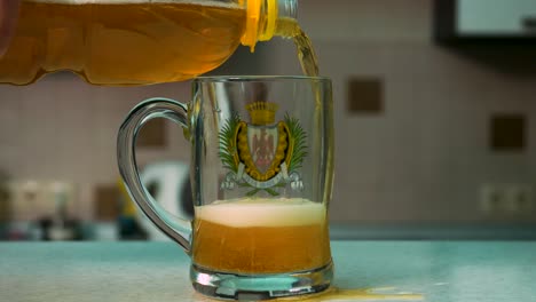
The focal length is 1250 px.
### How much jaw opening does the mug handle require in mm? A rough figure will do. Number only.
53

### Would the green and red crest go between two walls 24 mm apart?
No.

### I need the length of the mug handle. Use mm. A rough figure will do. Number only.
105

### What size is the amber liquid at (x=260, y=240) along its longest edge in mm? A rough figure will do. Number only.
85

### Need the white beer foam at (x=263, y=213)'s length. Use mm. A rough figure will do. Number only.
82

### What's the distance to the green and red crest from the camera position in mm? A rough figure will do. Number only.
784

